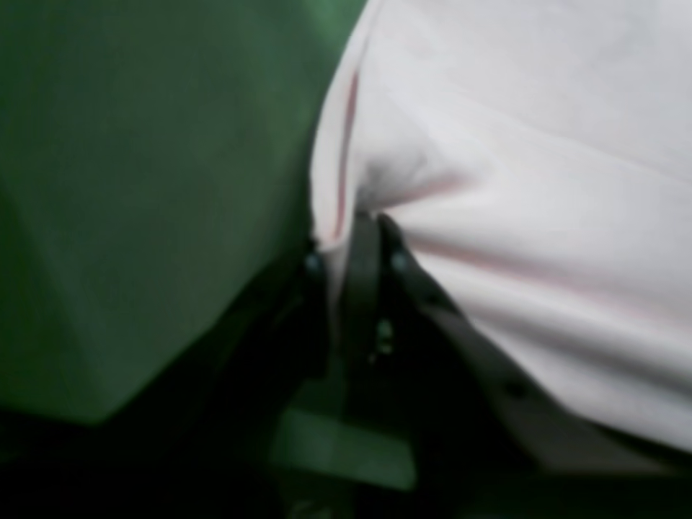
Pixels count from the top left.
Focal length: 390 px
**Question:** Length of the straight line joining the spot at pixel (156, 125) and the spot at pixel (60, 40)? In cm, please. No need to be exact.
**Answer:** 5

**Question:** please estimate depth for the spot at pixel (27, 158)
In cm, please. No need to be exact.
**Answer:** 16

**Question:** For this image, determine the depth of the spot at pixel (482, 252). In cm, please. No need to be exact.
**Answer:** 17

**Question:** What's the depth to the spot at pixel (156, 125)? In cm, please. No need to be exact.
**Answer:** 17

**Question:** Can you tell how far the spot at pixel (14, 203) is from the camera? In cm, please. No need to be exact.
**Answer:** 16

